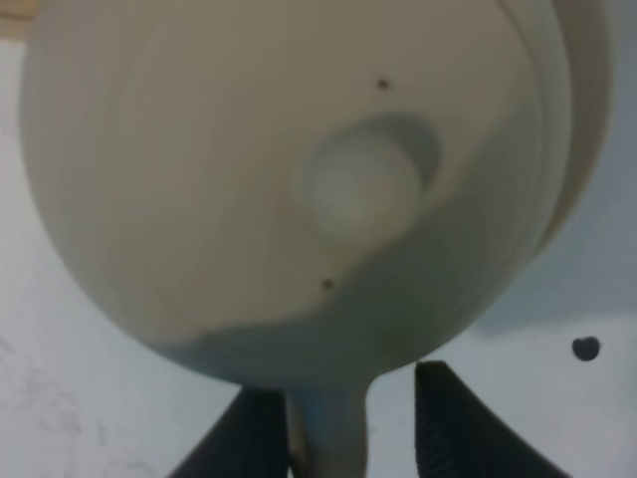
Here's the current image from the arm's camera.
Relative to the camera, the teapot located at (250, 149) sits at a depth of 84 millimetres.
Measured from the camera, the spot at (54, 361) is 162 millimetres away.
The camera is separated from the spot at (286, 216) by 88 millimetres.
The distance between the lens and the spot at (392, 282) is 92 millimetres.
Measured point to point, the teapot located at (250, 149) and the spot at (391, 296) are 31 millimetres apart.
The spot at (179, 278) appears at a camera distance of 89 millimetres.
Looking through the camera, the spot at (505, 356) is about 168 millimetres away.
